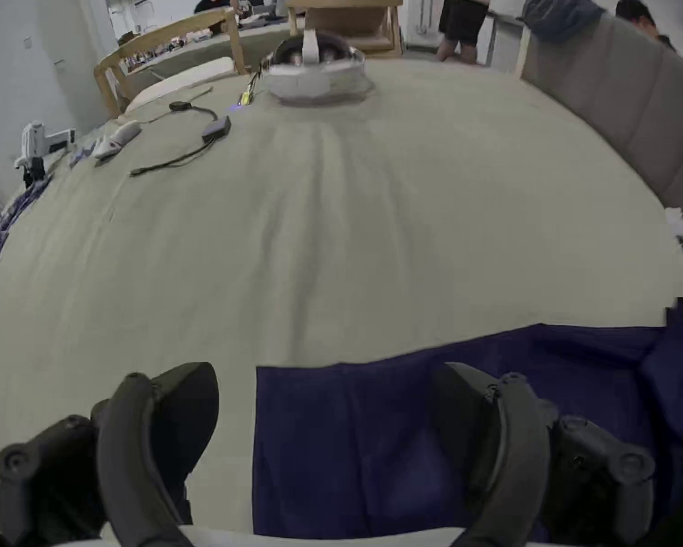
What is the depth value of the surface at <360, 34>?
a. 96.3 cm
b. 150.5 cm
a

Quick one: the surface at <281, 243> or the surface at <479, 144>, which is farther out from the camera?
a. the surface at <479, 144>
b. the surface at <281, 243>
a

Which sits closer to the camera, the surface at <480, 121> or the surface at <392, 450>, in this frame?
a. the surface at <480, 121>
b. the surface at <392, 450>
b

The surface at <509, 359> — depth?
a. 9.2 cm
b. 14.5 cm
b

distance camera the surface at <364, 48>
a. 93.1 cm
b. 43.8 cm
a

